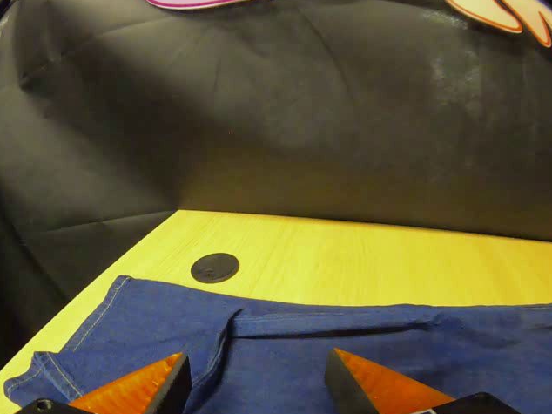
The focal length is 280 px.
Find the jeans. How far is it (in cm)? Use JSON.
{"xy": [400, 350], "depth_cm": 16.5}
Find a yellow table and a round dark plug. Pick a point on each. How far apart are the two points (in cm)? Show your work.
Yellow table: at (395, 252), depth ≈ 29.0 cm
Round dark plug: at (214, 267), depth ≈ 29.9 cm
Difference in the image plane ≈ 20.5 cm
Depth difference = 29.9 - 29.0 = 0.9 cm
Total distance = sqrt(difference in the image plane^2 + depth difference^2) = sqrt(20.5^2 + 0.9^2) = 20.5 cm
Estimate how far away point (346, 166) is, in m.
0.308
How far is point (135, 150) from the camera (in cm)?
36.4
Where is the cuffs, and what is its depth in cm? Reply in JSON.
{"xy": [64, 361], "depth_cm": 17.3}
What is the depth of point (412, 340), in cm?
17.0
